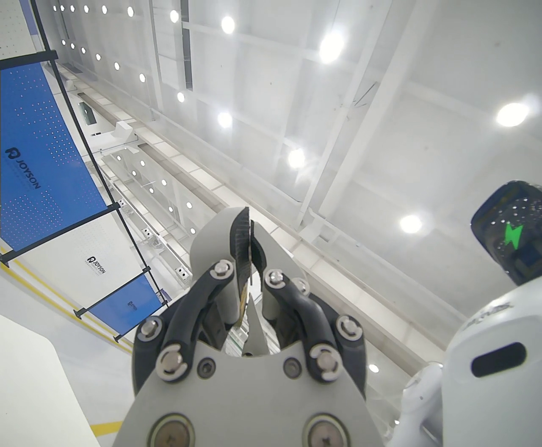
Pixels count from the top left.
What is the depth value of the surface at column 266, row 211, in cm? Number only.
546.3
